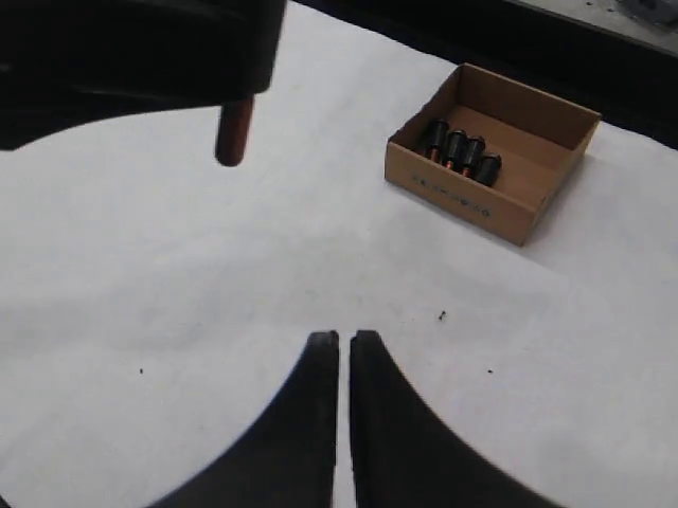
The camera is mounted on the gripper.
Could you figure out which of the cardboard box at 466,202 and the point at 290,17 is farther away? point at 290,17
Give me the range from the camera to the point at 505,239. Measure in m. 0.462
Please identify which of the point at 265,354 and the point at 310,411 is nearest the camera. point at 310,411
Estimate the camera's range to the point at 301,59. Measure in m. 0.624
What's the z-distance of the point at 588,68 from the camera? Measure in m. 0.601
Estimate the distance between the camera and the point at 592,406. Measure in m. 0.383
